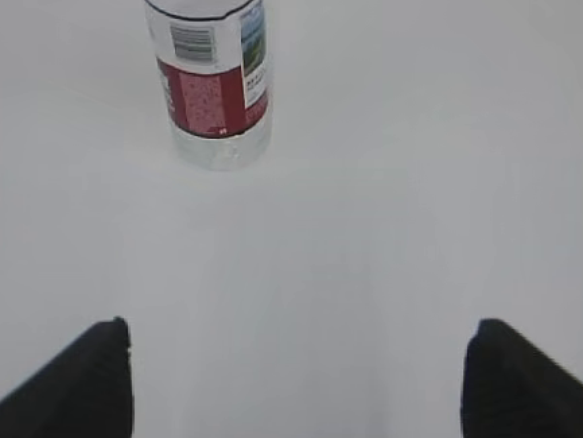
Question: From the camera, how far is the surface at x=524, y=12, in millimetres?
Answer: 485 millimetres

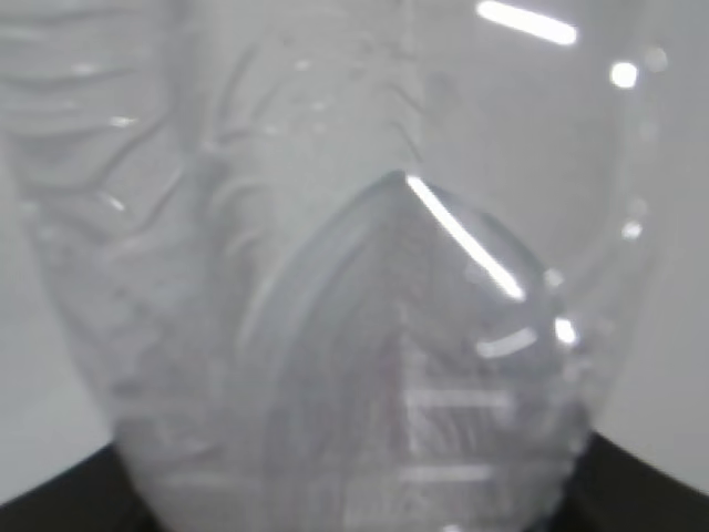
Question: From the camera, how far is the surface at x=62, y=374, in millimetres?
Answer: 290 millimetres

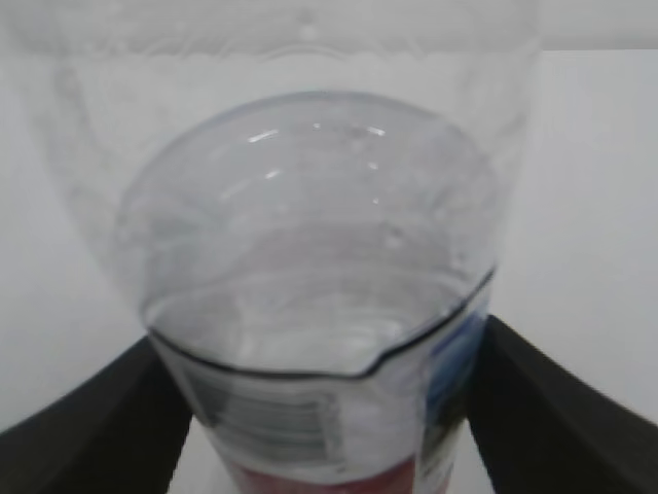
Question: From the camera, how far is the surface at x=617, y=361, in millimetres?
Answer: 185 millimetres

